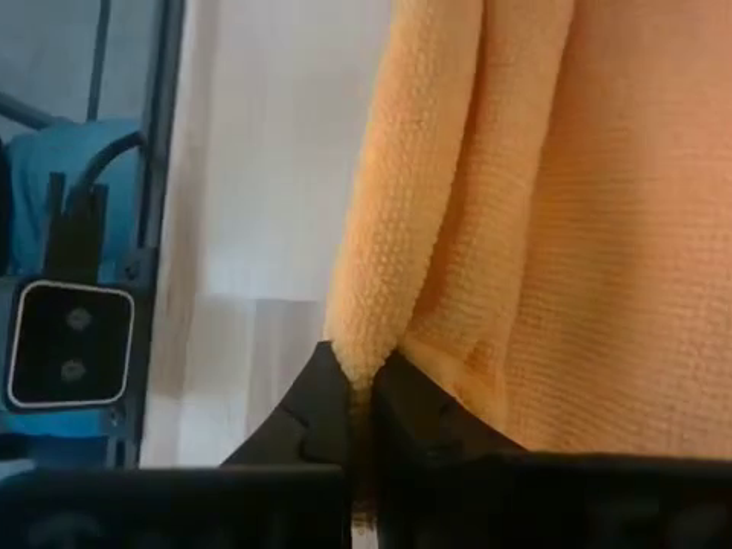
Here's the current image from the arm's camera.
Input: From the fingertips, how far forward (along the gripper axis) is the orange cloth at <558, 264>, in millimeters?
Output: 13
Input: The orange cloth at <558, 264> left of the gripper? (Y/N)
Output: N
